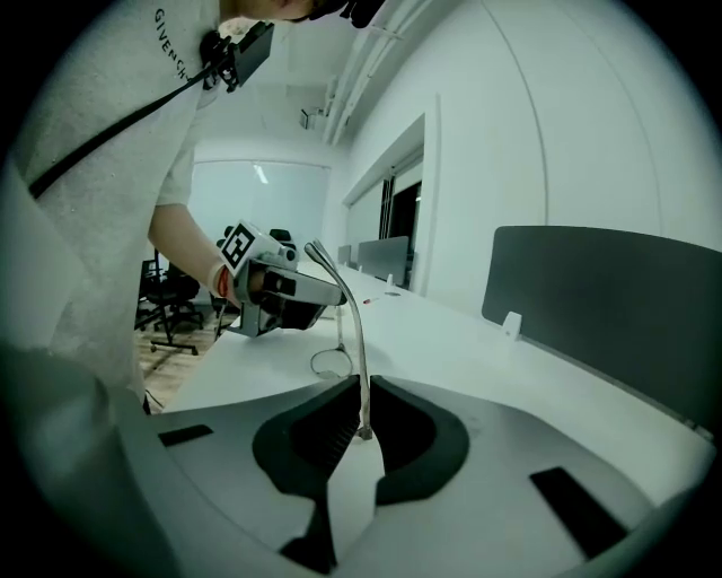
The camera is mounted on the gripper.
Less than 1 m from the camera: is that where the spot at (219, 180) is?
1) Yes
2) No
2
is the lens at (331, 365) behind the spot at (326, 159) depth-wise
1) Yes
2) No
2
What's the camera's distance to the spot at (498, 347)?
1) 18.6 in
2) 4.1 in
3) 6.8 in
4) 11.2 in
4
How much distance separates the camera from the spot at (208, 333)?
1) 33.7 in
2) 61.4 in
2
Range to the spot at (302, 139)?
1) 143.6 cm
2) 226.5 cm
2
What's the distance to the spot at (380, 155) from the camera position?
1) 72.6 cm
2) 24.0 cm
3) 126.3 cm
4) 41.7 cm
3
